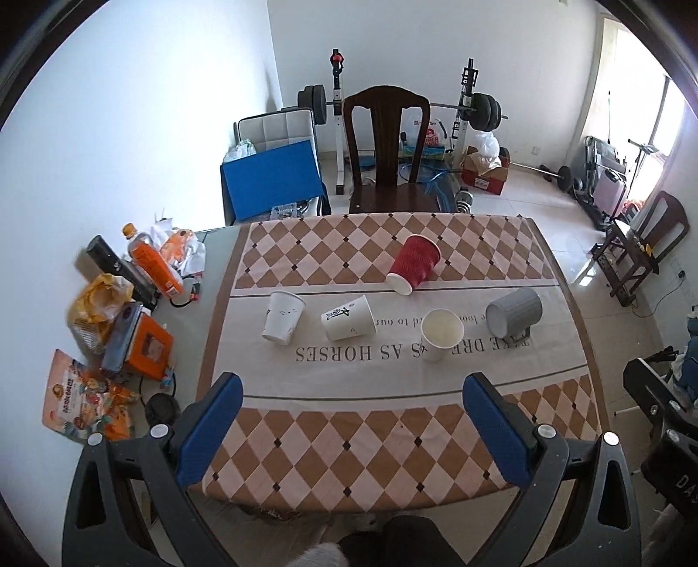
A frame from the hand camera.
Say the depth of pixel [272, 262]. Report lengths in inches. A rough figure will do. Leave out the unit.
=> 25
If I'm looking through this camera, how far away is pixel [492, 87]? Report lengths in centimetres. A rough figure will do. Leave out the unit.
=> 157
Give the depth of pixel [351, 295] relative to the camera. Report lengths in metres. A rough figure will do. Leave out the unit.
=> 0.57
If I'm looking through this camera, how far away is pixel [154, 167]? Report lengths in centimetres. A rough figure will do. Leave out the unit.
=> 59
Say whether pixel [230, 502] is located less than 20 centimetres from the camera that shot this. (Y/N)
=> N
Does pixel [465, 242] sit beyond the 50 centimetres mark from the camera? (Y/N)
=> Y
